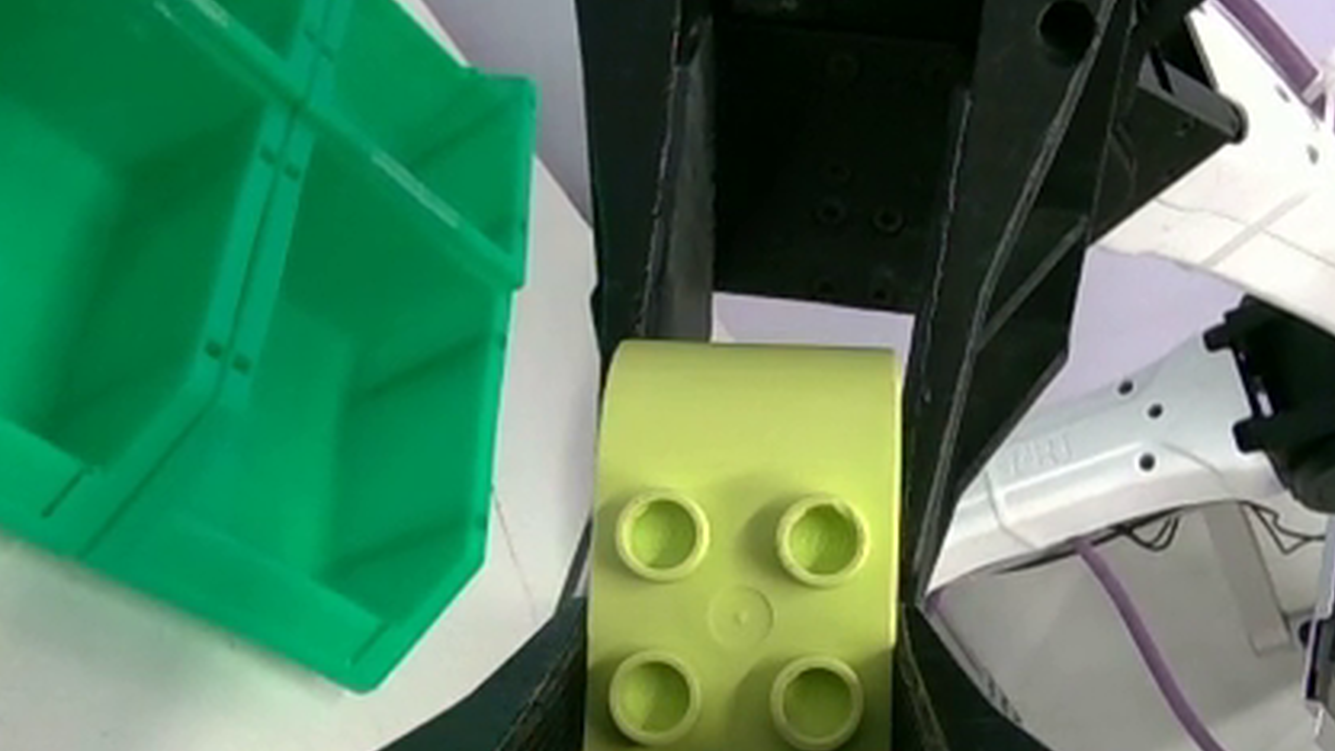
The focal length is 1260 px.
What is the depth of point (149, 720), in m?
0.417
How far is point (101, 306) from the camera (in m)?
0.440
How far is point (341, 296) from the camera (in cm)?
53.3
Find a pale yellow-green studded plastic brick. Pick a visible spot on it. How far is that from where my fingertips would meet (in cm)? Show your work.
Where the fingertips would meet: at (744, 623), depth ≈ 14.9 cm
Pale yellow-green studded plastic brick: at (742, 547), depth ≈ 12.6 cm
Ahead = object depth − fingertip depth = 12.6 − 14.9 = -2.3 cm
Right of the fingertips ≈ 0.1 cm
Down from the fingertips ≈ -1.0 cm
Total distance = √(ahead² + right² + down²) = √((-2.3)² + 0.1² + (-1.0)²) = 2.5 cm
